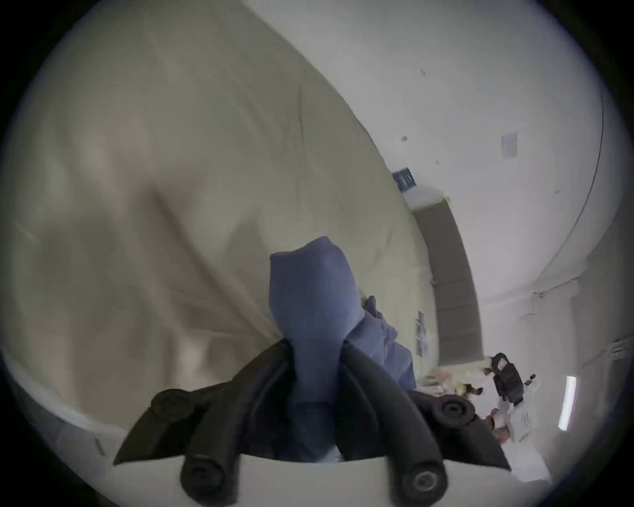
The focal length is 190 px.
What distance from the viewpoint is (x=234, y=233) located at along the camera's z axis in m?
0.148

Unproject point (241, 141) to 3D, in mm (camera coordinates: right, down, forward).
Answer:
(-82, -121, 168)

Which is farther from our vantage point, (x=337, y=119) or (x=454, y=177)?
(x=454, y=177)

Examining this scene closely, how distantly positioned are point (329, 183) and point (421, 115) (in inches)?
39.15

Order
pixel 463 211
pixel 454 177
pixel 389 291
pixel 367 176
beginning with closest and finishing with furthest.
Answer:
pixel 389 291
pixel 367 176
pixel 454 177
pixel 463 211

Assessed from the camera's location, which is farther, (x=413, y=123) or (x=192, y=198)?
(x=413, y=123)

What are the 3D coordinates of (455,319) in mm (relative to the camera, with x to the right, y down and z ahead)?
(787, 369, 834)

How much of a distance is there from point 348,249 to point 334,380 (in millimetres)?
235

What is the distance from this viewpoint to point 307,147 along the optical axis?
0.274 metres

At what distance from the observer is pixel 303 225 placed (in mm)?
223

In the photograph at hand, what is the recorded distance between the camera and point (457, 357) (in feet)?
2.390

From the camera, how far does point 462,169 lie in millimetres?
992

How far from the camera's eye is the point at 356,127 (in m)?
0.675

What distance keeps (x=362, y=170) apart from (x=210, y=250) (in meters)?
0.488

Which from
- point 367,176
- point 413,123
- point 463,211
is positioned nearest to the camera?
point 367,176

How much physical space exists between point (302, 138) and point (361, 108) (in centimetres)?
85.3

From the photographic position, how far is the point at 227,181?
0.149 metres

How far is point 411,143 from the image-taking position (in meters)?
0.941

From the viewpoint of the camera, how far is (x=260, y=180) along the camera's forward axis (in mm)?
182

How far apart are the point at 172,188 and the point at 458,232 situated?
4.688 feet

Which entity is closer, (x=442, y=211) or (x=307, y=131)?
(x=307, y=131)

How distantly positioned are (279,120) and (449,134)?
1.181 m

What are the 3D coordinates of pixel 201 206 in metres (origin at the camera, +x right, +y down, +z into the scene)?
(-0.091, -0.038, 0.127)
